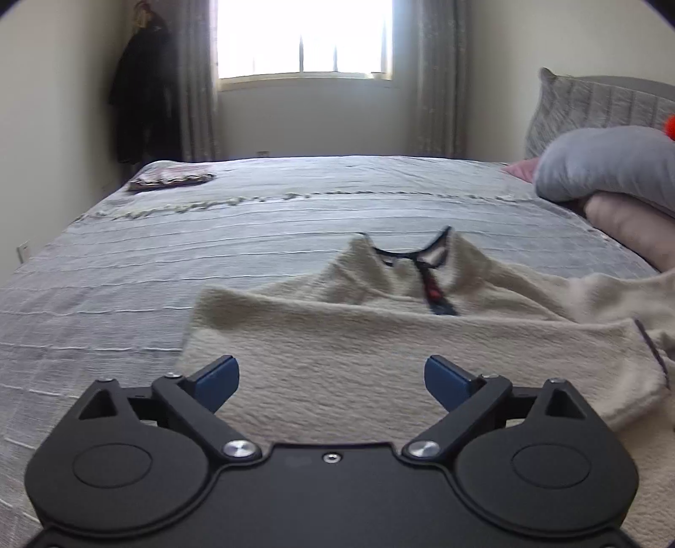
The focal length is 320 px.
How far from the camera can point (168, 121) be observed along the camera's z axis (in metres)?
1.65

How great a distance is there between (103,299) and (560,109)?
6.240 ft

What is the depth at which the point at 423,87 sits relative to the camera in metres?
1.85

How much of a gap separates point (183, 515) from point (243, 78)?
7.894 ft

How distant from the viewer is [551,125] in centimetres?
116.6

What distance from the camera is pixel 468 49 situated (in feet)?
5.77

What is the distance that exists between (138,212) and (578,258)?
99.1 centimetres

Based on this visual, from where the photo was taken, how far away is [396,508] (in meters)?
0.04

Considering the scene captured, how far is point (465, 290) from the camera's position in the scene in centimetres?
34.7

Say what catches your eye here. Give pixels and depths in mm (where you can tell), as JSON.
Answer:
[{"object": "window", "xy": [304, 38]}, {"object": "grey quilted bedspread", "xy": [168, 261], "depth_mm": 432}, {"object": "cream fleece pullover", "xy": [379, 337], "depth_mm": 271}, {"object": "small folded cloth", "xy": [168, 179], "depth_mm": 870}]

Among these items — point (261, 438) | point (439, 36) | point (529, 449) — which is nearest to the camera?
point (529, 449)

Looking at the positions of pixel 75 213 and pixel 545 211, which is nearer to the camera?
pixel 545 211

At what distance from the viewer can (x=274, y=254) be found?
0.45 metres

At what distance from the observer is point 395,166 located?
3.627 feet

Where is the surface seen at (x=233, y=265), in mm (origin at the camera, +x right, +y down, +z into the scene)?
(-134, -26, 421)

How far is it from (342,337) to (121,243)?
489mm

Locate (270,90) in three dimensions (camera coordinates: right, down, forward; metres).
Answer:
(-0.424, -1.380, 1.893)

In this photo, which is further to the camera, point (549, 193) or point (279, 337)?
point (549, 193)
